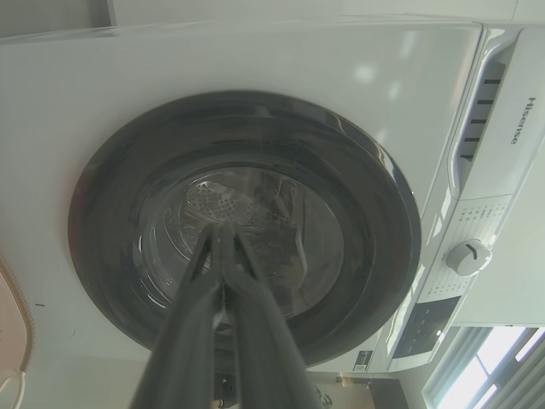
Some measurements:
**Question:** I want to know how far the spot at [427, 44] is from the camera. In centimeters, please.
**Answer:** Somewhere near 33.8 centimeters.

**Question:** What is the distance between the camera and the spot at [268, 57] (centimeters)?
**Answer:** It's about 32.9 centimeters away.

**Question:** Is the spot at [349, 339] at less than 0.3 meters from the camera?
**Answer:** No

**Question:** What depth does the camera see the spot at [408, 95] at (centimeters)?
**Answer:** The depth is 35.8 centimeters.

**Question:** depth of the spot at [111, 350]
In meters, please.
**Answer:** 0.609 meters, roughly.

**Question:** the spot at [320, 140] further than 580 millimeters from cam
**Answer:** No

